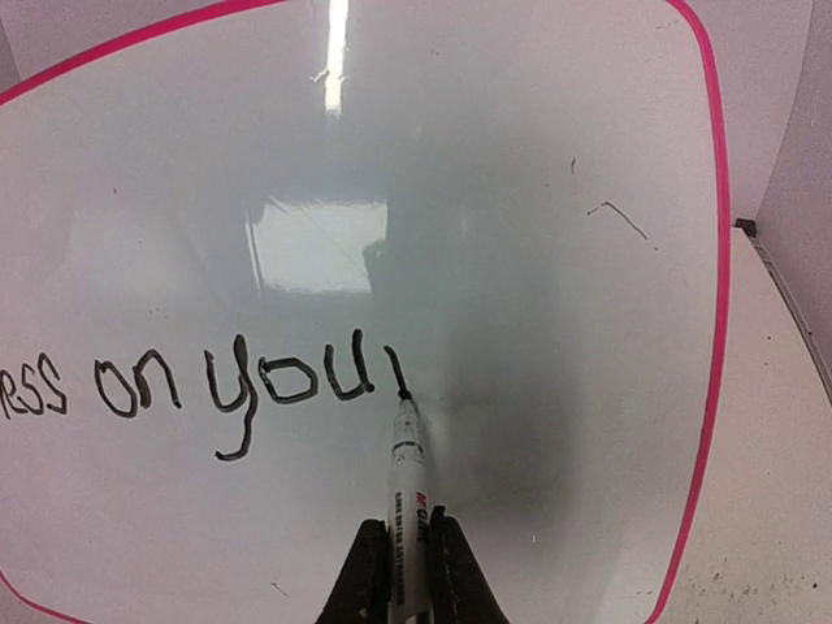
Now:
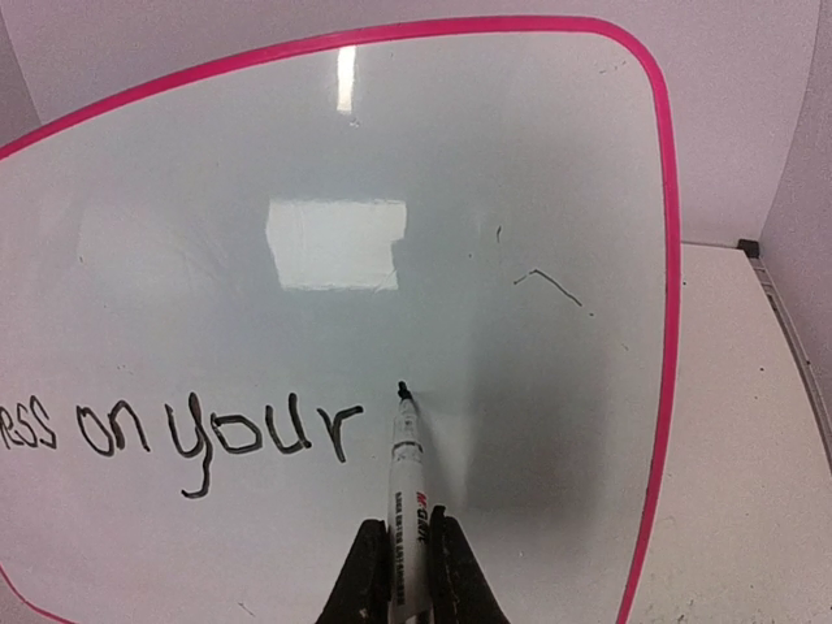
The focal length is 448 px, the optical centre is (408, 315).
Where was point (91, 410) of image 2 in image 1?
[113, 364]
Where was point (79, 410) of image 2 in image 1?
[98, 365]
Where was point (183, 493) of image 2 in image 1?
[218, 455]
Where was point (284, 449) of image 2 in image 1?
[342, 394]
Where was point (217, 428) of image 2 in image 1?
[266, 374]
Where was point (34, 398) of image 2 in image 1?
[43, 356]
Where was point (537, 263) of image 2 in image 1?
[608, 195]
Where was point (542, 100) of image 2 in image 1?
[610, 44]
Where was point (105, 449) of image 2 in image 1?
[127, 409]
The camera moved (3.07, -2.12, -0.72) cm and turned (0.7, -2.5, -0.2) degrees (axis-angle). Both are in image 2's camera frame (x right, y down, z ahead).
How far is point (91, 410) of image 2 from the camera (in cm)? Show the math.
Match in image 1: (113, 364)
Lens distortion: too large to triangulate
Depth by eye ≈ 16.4 cm
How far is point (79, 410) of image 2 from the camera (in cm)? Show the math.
Match in image 1: (98, 365)
Lens distortion: too large to triangulate
Depth by eye ≈ 16.5 cm
